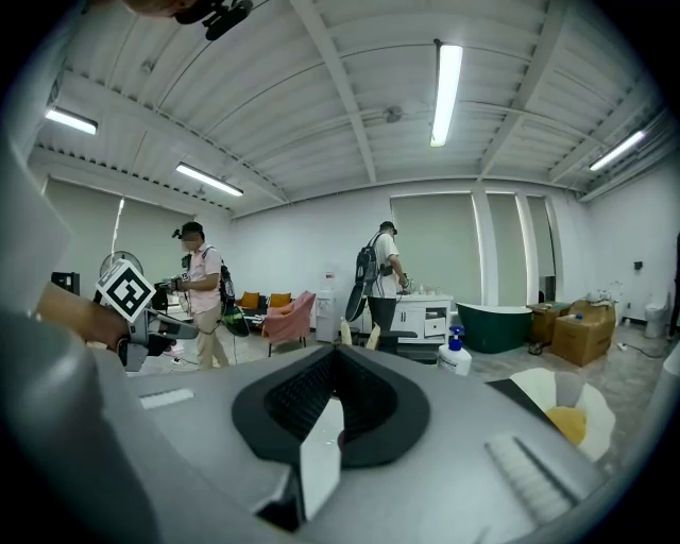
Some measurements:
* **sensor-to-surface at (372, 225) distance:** 8.8 ft.
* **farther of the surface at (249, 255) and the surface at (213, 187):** The surface at (249, 255).
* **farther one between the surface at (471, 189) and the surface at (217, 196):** The surface at (217, 196).
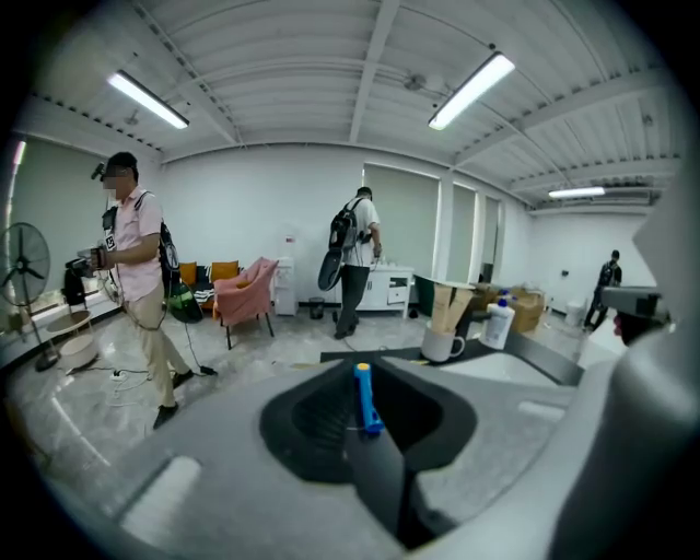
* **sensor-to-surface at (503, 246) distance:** 10.0 ft.
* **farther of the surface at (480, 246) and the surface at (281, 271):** The surface at (480, 246).
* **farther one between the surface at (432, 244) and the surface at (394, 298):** The surface at (432, 244).
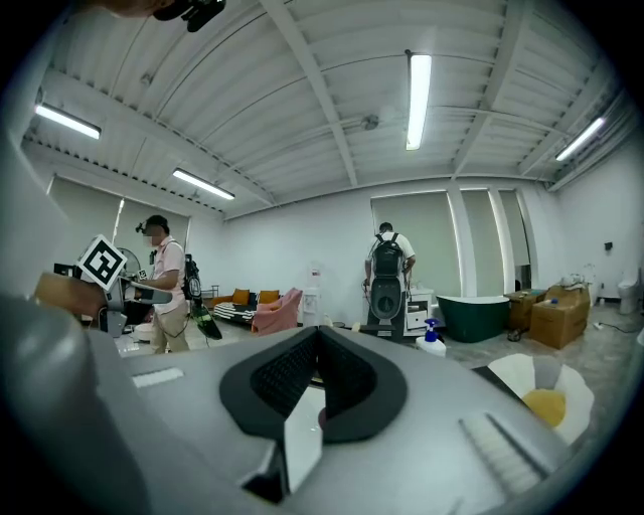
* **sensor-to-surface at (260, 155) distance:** 6.4 ft.
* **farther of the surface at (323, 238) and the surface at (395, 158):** The surface at (323, 238).
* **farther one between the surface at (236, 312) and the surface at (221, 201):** The surface at (221, 201).
